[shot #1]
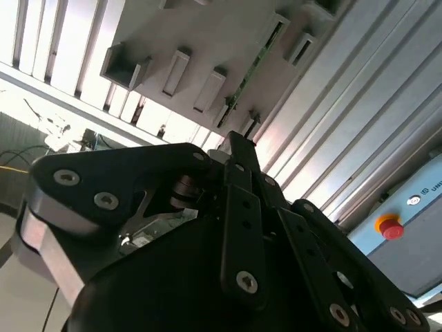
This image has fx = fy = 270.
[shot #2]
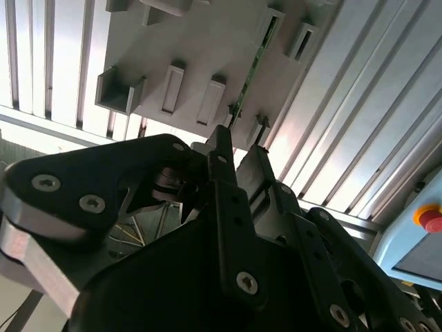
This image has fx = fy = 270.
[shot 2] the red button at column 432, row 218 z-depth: 33.7 centimeters.
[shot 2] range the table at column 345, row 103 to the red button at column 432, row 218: 18.1 centimeters.
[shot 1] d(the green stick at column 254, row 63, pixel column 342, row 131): 15.2 centimeters.
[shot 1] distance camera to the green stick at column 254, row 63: 32.1 centimeters.
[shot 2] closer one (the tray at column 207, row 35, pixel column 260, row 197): Pixel column 260, row 197.
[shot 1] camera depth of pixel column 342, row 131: 36.8 centimeters.
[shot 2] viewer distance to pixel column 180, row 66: 30.0 centimeters.
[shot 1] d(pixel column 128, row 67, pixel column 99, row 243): 29.9 centimeters.
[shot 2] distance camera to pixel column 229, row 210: 8.6 centimeters.
